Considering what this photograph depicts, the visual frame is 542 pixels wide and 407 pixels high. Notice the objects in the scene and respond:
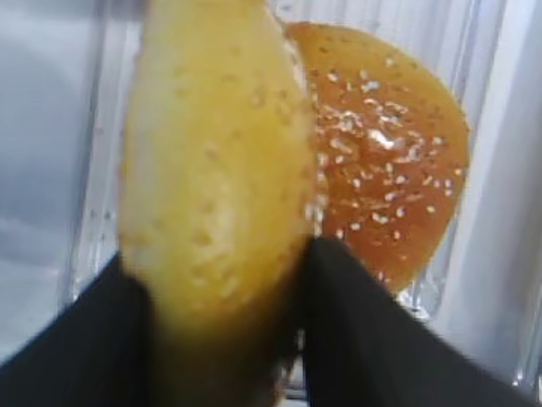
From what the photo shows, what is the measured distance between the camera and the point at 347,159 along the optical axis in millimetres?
180

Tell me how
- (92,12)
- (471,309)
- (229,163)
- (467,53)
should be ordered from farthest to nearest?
(471,309), (467,53), (92,12), (229,163)

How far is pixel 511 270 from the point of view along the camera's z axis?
25.9 cm

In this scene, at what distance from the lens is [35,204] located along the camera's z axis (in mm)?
232

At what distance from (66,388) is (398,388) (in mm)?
33

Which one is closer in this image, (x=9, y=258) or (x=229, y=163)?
(x=229, y=163)

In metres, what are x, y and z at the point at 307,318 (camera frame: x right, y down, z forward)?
(0.005, 0.017, 0.114)

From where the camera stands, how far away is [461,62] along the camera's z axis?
24.3cm

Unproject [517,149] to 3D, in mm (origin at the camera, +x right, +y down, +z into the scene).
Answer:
(82, -18, 252)

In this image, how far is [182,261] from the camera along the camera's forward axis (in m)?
0.097

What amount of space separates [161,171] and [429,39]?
0.163 meters

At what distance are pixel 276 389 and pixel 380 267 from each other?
8.4 cm

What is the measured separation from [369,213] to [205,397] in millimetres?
90

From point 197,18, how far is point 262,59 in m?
0.012

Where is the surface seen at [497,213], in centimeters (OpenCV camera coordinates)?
(7.6, 0.3, 25.7)

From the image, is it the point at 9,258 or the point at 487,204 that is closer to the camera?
the point at 9,258

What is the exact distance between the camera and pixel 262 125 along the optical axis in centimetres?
10.2

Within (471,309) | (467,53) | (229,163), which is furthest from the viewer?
(471,309)

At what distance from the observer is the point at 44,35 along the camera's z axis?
219 millimetres

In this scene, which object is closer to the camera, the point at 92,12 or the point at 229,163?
the point at 229,163

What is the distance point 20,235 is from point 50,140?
32 mm

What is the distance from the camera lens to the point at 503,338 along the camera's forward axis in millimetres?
269

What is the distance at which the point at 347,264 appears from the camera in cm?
10.9
